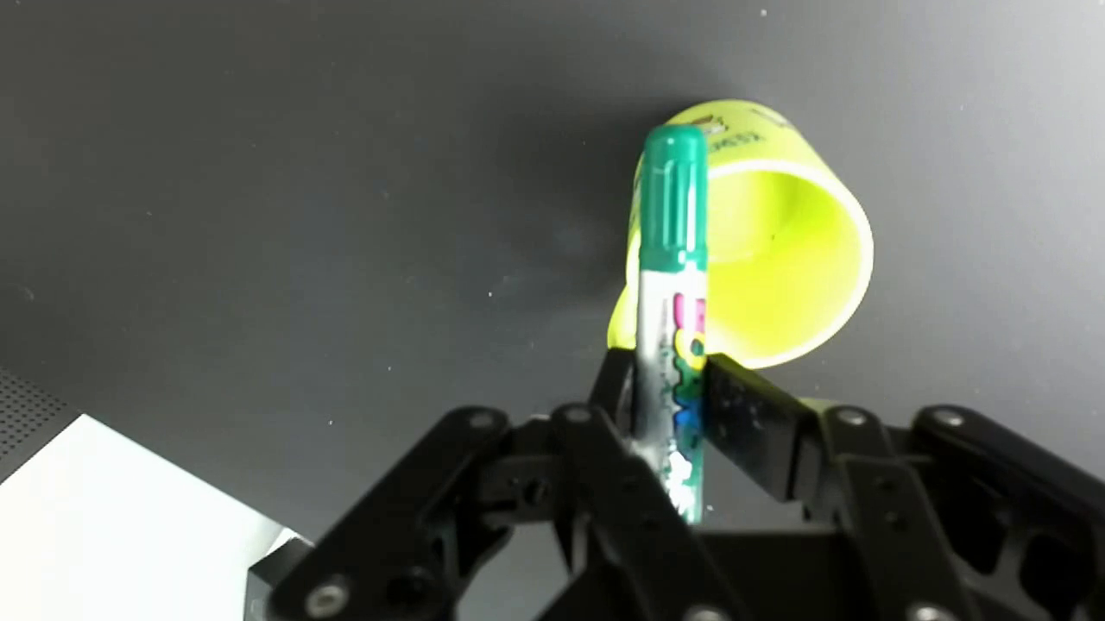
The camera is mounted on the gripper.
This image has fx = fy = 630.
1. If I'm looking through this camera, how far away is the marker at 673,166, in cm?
About 15.3 centimeters.
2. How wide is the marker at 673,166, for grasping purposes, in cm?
About 1.6 centimeters.
